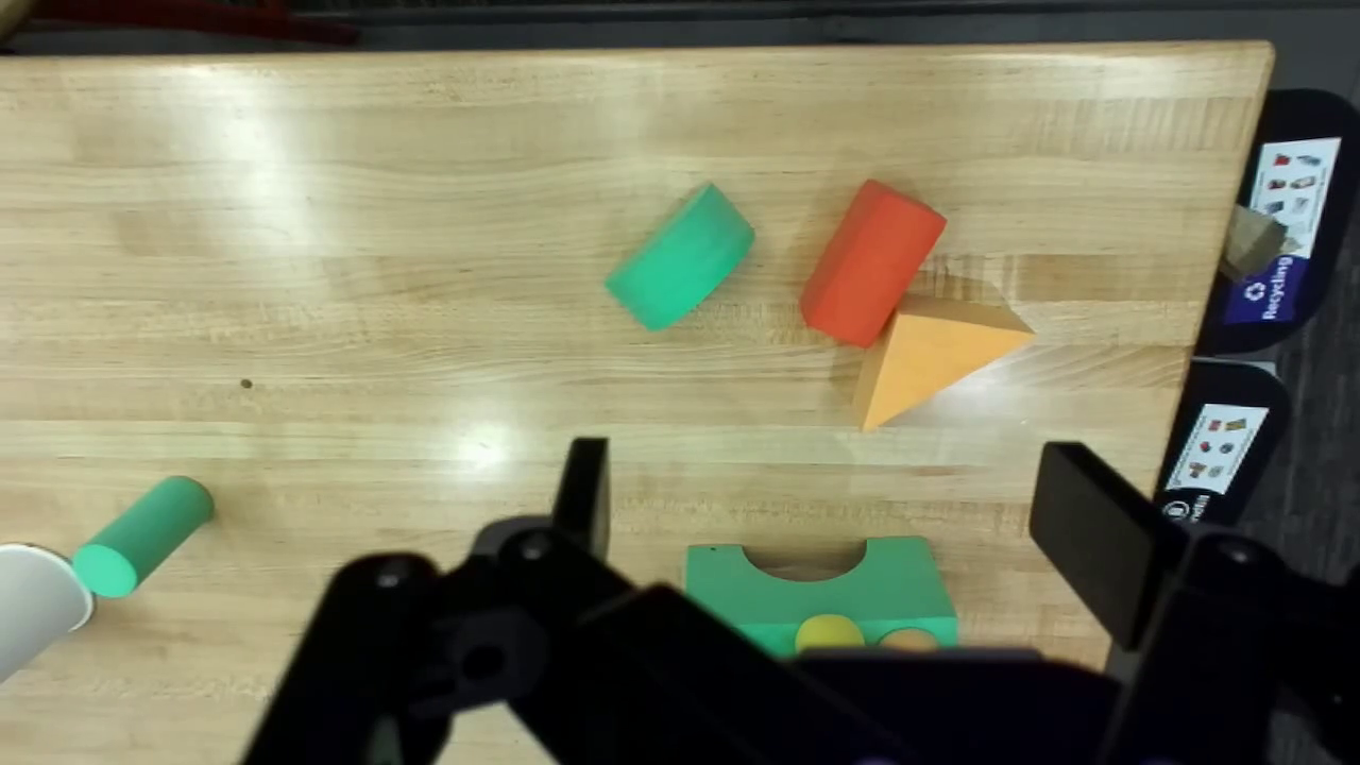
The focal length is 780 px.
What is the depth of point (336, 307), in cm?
45.5
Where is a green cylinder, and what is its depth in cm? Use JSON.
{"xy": [130, 548], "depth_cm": 44.3}
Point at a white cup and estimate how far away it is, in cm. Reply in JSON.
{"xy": [45, 596], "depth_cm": 51.7}
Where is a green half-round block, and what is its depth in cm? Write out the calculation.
Pixel: (692, 253)
Opposite edges: (630, 312), (736, 210)
Size in pixels = sqrt((736 - 630)^2 + (312 - 210)^2) = 147 px
Real size ≈ 7.7 cm
Distance from the camera = focal length * real size / size in pixels = 780 * 7.7 / 147 = 40.9 cm
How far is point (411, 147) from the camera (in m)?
0.417
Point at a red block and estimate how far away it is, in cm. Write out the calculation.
Pixel: (889, 230)
Opposite edges: (829, 335), (908, 197)
Size in pixels = sqrt((908 - 829)^2 + (335 - 197)^2) = 159 px
Real size ≈ 7.6 cm
Distance from the camera = focal length * real size / size in pixels = 780 * 7.6 / 159 = 37.3 cm
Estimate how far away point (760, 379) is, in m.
0.459
